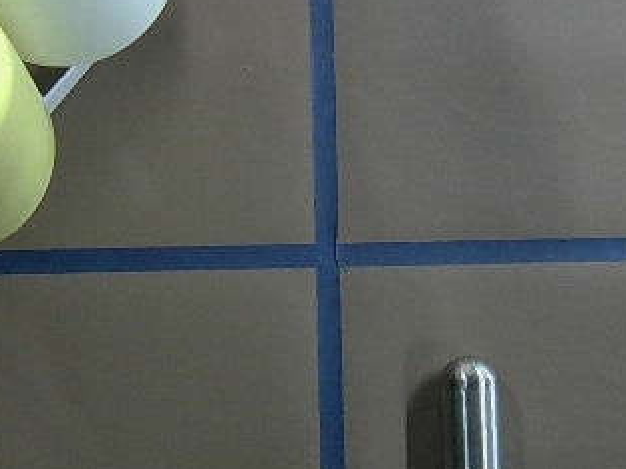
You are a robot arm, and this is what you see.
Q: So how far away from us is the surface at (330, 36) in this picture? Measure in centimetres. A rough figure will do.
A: I'd estimate 39 centimetres.
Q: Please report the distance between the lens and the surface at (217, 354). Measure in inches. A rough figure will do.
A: Somewhere near 15 inches.
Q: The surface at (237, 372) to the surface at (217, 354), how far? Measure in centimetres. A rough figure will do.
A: 1 centimetre or so.
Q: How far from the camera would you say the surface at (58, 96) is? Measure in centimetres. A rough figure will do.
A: About 38 centimetres from the camera.
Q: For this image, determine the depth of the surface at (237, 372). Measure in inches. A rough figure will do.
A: It's roughly 15 inches from the lens.
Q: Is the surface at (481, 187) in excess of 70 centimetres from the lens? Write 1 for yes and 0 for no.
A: 0
